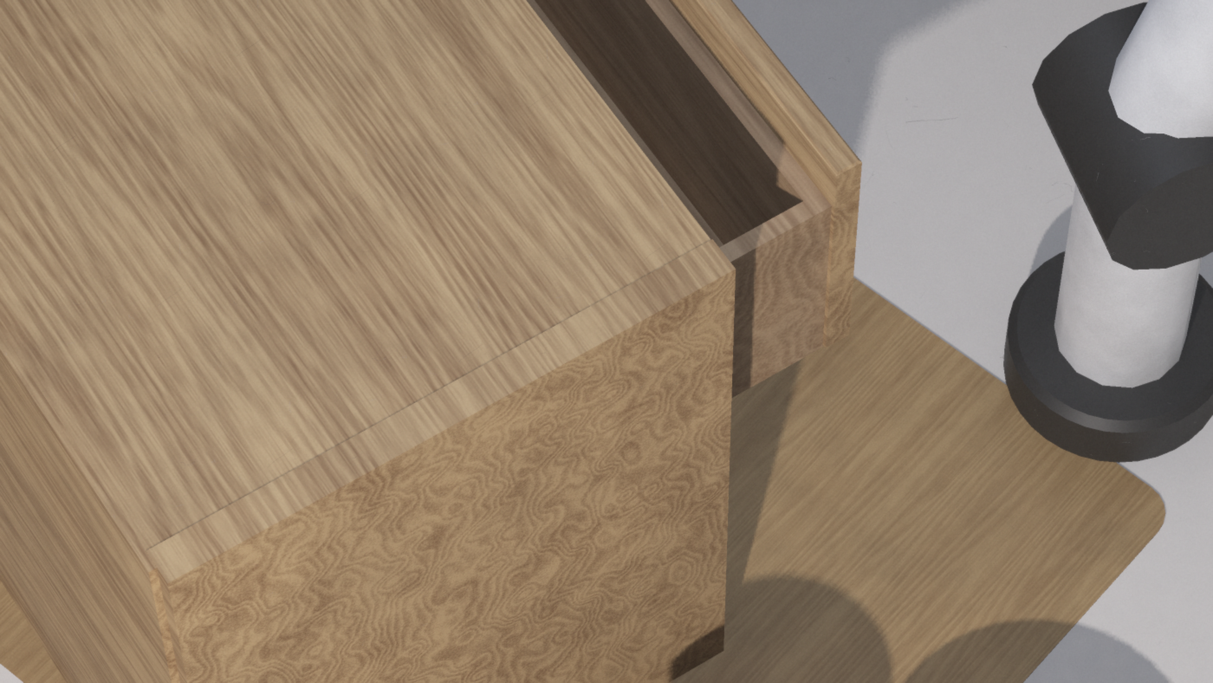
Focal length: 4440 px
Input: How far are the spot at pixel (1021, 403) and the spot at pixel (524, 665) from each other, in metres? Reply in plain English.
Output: Around 0.29 meters.
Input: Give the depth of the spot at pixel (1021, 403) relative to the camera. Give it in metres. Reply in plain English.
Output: It's about 2.01 meters away.
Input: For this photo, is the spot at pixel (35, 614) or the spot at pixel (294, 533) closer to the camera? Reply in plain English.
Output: The spot at pixel (294, 533) is nearer the lens.
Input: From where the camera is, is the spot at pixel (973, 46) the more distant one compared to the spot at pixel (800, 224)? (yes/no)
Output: yes
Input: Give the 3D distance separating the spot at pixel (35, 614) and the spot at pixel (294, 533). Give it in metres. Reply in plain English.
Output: About 0.33 meters apart.
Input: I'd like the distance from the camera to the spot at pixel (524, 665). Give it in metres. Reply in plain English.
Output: The depth is 1.86 meters.
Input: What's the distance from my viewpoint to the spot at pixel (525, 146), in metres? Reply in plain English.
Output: Maybe 1.72 meters.
